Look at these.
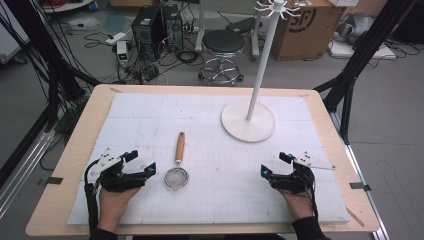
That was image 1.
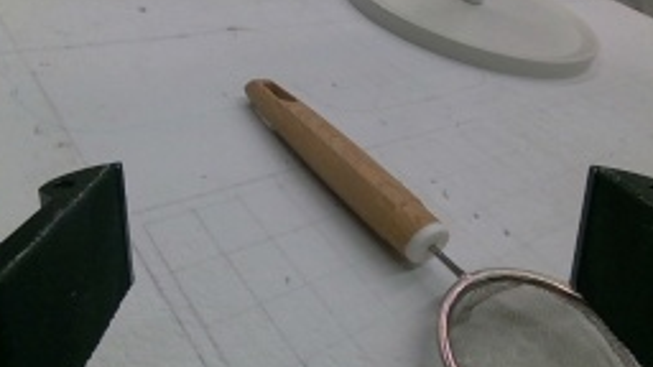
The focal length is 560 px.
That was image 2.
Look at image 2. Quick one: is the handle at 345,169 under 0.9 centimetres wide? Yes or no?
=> No.
